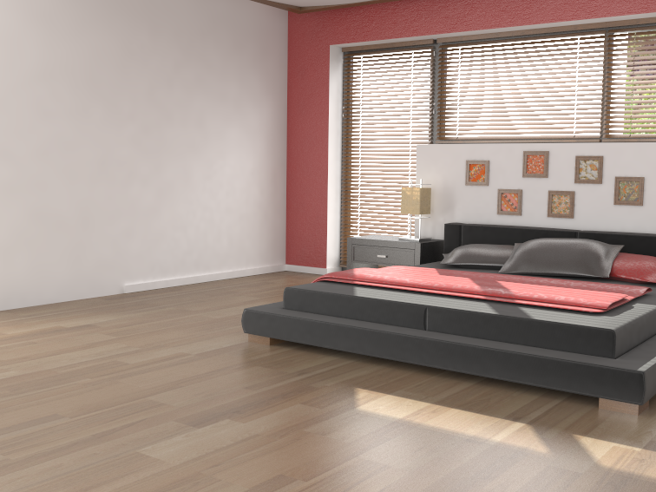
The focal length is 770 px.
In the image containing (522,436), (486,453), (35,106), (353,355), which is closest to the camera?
(486,453)

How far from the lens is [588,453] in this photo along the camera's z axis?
2.63 meters

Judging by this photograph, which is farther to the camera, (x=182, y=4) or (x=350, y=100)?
(x=350, y=100)

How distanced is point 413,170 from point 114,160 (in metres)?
2.52

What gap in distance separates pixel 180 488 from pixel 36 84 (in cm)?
379

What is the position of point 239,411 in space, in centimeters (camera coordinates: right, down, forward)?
(-35, 66, 307)

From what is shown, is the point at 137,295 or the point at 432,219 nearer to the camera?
the point at 137,295

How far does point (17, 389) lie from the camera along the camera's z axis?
336cm

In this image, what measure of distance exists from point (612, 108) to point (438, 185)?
146 cm

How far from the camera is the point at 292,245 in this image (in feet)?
24.3

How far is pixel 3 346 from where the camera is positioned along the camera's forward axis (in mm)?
4156

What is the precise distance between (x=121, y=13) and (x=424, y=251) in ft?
9.50

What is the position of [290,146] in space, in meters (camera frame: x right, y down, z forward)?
(-0.36, -0.95, 7.34)

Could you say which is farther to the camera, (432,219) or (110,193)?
(432,219)

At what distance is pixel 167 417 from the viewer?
9.80 feet

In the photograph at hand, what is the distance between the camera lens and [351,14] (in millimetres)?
6808

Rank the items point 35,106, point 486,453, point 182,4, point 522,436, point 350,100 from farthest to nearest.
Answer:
point 350,100
point 182,4
point 35,106
point 522,436
point 486,453

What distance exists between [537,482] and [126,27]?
15.4 ft

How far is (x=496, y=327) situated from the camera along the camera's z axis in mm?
3540

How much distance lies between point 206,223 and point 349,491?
14.9ft

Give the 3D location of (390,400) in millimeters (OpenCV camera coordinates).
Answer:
(265, 651, 3234)

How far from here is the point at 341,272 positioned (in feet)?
15.0

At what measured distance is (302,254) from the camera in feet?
24.1
